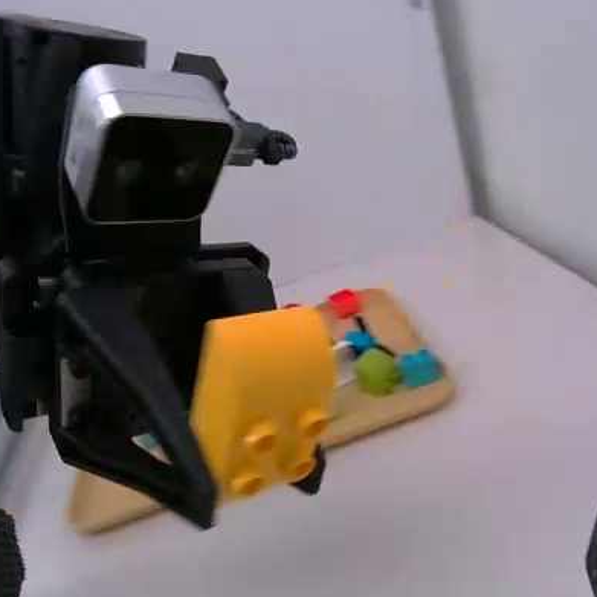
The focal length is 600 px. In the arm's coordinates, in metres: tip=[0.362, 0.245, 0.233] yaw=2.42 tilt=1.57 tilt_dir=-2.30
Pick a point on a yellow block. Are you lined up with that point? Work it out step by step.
Yellow block: pixel (267, 370)
Spot straight below the gripper: below the image
Gap right in the image ≈ -0.008 m
Gap up in the image ≈ 0.053 m
Image right, in the arm's axes = (cos(yaw), sin(yaw)) = (cos(2.42), sin(2.42)) = (-0.751, 0.661)
Image up, in the arm's axes = (-sin(yaw), cos(yaw)) = (-0.661, -0.751)
Move = gap right × image right + gap up × image up = -0.008 × (-0.751, 0.661) + 0.053 × (-0.661, -0.751) = (-0.029, -0.045) m
Goal = tip + move = (0.362, 0.245) + (-0.029, -0.045) = (0.333, 0.200) m
Distance to move = √((-0.029)² + (-0.045)²) = 0.054 m
Lined up (within 0.02 m)? 0.054 ≥ 0.02, so no
